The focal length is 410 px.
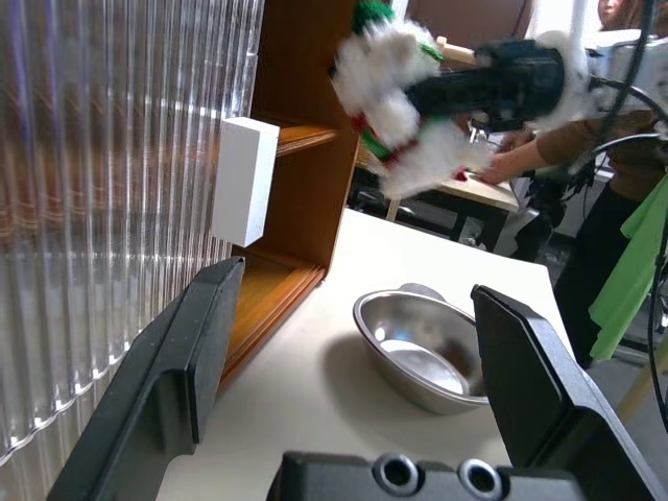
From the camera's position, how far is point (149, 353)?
70 mm

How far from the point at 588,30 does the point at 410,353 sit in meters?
0.288

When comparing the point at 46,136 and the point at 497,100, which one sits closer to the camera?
the point at 46,136

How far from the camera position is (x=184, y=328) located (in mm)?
74

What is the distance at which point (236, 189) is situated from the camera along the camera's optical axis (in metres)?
0.198

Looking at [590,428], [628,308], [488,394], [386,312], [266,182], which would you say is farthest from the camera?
[628,308]

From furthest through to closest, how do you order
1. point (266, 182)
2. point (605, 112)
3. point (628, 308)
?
point (628, 308)
point (605, 112)
point (266, 182)

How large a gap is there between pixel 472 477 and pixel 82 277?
0.435 feet

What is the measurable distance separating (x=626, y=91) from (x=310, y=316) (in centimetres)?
31.6

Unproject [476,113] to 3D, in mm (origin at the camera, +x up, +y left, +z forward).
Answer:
(90, -92, 264)

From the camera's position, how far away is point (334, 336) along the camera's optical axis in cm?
39.6

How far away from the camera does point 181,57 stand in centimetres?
14.8

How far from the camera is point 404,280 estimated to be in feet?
1.780

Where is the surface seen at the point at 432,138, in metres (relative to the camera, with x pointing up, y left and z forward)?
(0.072, -0.062, 0.259)

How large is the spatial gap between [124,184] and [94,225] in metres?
0.018

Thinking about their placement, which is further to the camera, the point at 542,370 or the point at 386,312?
the point at 386,312

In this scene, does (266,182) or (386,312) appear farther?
(386,312)

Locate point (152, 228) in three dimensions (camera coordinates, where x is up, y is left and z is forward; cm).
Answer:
(1.0, 7.3, 16.5)

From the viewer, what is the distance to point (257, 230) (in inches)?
8.51

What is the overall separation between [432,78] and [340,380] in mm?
241

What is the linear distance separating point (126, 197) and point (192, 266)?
0.067 m

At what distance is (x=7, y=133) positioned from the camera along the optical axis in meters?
0.099

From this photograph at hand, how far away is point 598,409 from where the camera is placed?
6.7 centimetres
